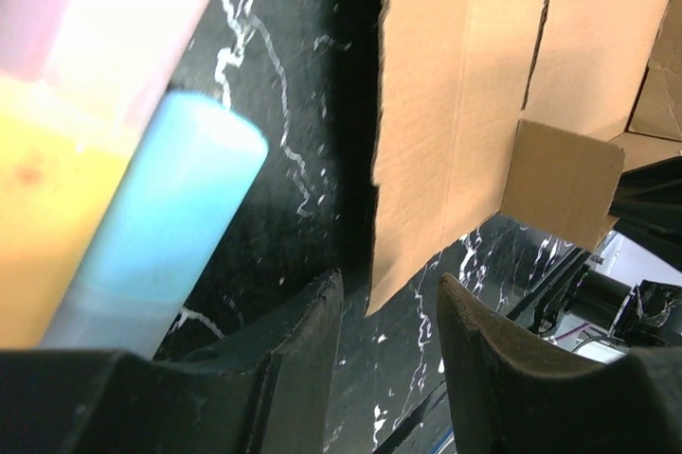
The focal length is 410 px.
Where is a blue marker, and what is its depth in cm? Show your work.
Location: (202, 151)
Opposite edges: (106, 212), (206, 261)
Size in the image = √((206 − 106)² + (261 − 212)²) = 111 px
Physical size ≈ 2.2 cm
Distance from the camera = focal length × physical size ÷ size in the image = 410 × 2.2 ÷ 111 = 8.1 cm
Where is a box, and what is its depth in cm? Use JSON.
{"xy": [545, 94], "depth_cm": 23.0}
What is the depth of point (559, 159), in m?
0.21
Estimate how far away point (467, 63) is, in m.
0.16
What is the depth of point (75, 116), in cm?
6.3
